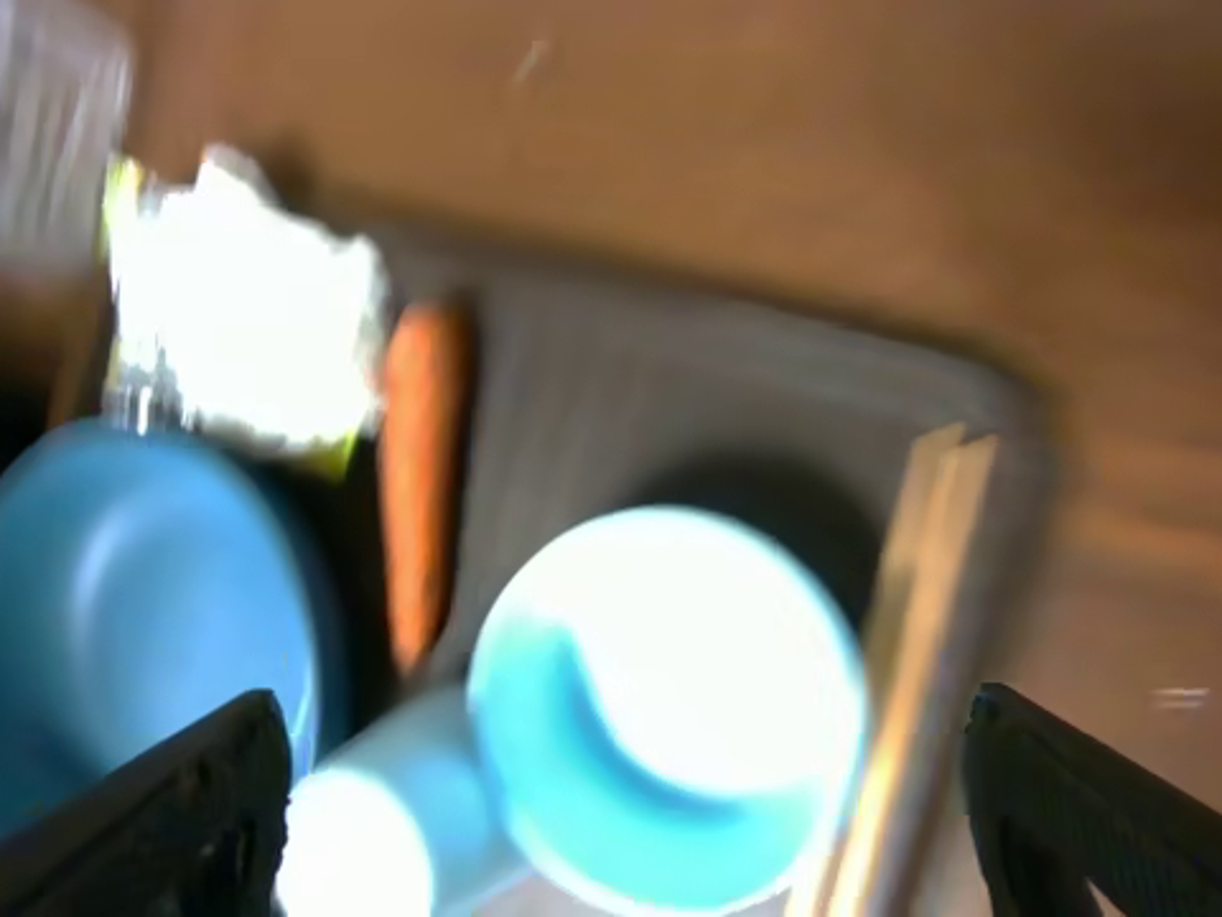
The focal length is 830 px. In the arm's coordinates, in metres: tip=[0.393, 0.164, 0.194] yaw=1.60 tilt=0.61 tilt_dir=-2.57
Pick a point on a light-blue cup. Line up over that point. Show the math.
Light-blue cup: pixel (632, 762)
Going straight down, the gripper lands at: (790, 620)
Gap right in the image ~ -0.063 m
Gap up in the image ~ -0.057 m
Image right, in the arm's axes = (cos(yaw), sin(yaw)) = (cos(1.60), sin(1.60)) = (-0.029, 1.000)
Image up, in the arm's axes = (-sin(yaw), cos(yaw)) = (-1.000, -0.029)
Move = gap right * image right + gap up * image up = -0.063 * (-0.029, 1.000) + (-0.057) * (-1.000, -0.029) = (0.059, -0.061) m
New position = tip + move = (0.393, 0.164) + (0.059, -0.061) = (0.452, 0.103) m
Distance to move = sqrt(0.059**2 + (-0.061)**2) = 0.085 m
Lined up before the move (within 0.02 m)? 0.085 >= 0.02, so no
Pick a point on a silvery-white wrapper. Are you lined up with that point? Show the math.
Silvery-white wrapper: pixel (248, 294)
Going straight down, the gripper lands at: (790, 620)
Gap right in the image ~ -0.219 m
Gap up in the image ~ 0.120 m
Image right, in the arm's axes = (cos(yaw), sin(yaw)) = (cos(1.60), sin(1.60)) = (-0.029, 1.000)
Image up, in the arm's axes = (-sin(yaw), cos(yaw)) = (-1.000, -0.029)
Move = gap right * image right + gap up * image up = -0.219 * (-0.029, 1.000) + 0.120 * (-1.000, -0.029) = (-0.114, -0.222) m
New position = tip + move = (0.393, 0.164) + (-0.114, -0.222) = (0.279, -0.058) m
Distance to move = sqrt((-0.114)**2 + (-0.222)**2) = 0.250 m
Lined up (within 0.02 m)? 0.250 >= 0.02, so no
